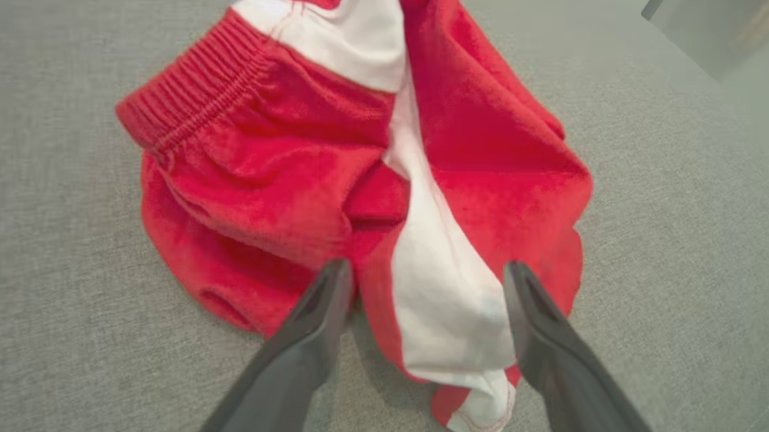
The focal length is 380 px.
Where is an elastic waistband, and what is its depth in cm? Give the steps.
Location: (190, 92)
Edges: (134, 140), (258, 33)
Size in the image = √((258 − 134)² + (140 − 33)²) = 164 px
Physical size ≈ 5.0 cm
Depth = focal length × physical size ÷ size in the image = 380 × 5.0 ÷ 164 = 11.6 cm
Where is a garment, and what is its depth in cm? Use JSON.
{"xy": [343, 132], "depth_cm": 12.9}
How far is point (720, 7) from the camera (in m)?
1.979
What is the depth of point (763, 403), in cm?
23.3
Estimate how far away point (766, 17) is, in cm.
208.3
